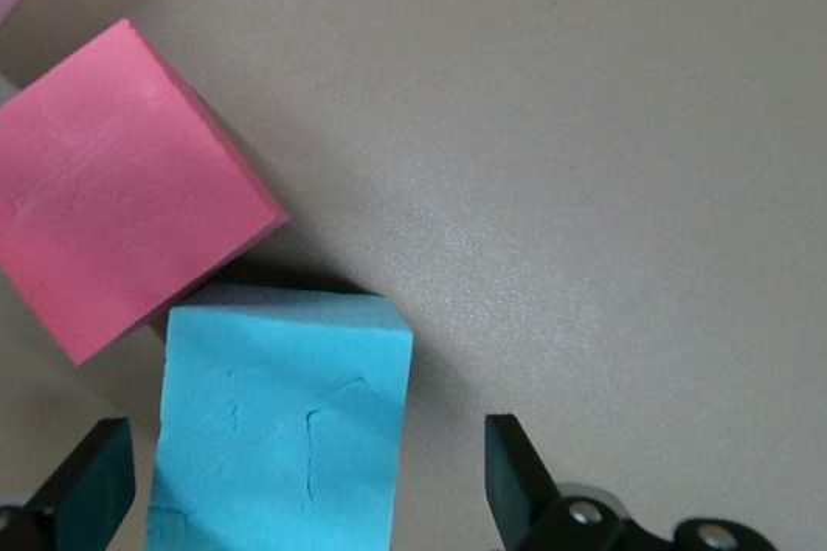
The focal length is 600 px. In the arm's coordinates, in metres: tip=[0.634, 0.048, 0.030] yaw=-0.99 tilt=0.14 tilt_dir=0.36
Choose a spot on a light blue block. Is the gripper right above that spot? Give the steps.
Light blue block: pixel (286, 382)
Where the gripper would land: (309, 424)
Error right in the image ≈ -0.004 m
Error up in the image ≈ 0.017 m
Image right, in the arm's axes = (cos(yaw), sin(yaw)) = (cos(-0.99), sin(-0.99)) = (0.549, -0.836)
Image up, in the arm's axes = (-sin(yaw), cos(yaw)) = (0.836, 0.549)
Move = error right * image right + error up * image up = -0.004 * (0.549, -0.836) + 0.017 * (0.836, 0.549) = (0.012, 0.013) m
New position = tip + move = (0.634, 0.048) + (0.012, 0.013) = (0.646, 0.061) m
Length of the move = sqrt(0.012^2 + 0.013^2) = 0.018 m
Lined up (within 0.02 m)? 0.018 < 0.02, so yes
